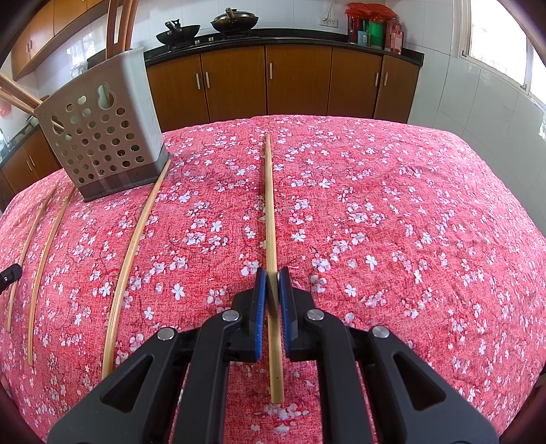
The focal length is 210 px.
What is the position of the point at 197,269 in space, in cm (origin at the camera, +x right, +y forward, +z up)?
(-5.0, 13.2, -3.2)

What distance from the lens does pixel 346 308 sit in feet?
0.37

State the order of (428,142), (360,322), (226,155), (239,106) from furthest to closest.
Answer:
1. (239,106)
2. (428,142)
3. (226,155)
4. (360,322)

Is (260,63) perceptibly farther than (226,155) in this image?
Yes

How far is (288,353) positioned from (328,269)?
7.6cm

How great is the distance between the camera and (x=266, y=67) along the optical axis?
3.284 ft

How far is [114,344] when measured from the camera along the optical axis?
0.298 ft

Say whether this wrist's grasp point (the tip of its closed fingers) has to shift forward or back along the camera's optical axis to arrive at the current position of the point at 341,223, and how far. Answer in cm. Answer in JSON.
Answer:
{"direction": "forward", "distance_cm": 2.7}

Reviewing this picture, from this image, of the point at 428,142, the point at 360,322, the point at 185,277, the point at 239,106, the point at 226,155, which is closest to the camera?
the point at 360,322

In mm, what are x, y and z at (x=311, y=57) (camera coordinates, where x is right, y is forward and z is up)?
(230, 969, 984)

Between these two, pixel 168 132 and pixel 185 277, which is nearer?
pixel 185 277

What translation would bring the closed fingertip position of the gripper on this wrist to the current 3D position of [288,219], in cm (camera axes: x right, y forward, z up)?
(1.1, 3.2, 3.9)

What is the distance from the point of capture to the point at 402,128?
30.4 centimetres

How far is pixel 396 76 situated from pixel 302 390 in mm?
1714

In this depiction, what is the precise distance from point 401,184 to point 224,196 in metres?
0.18

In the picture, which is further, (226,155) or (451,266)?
(226,155)

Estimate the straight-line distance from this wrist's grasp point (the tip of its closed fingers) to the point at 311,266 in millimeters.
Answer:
26

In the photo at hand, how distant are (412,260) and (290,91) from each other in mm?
1314

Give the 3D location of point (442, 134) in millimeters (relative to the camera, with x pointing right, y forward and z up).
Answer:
(365, 315, 189)

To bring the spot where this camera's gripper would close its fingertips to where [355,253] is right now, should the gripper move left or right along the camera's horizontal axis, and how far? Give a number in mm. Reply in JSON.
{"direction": "right", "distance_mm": 56}

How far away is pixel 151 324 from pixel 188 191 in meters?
0.12

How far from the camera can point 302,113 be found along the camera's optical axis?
1.27m

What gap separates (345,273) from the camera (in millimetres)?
128

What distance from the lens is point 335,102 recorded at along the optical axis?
47.99 inches

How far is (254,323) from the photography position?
7.0cm

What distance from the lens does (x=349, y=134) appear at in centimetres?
26.5

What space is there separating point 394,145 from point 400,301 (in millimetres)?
230
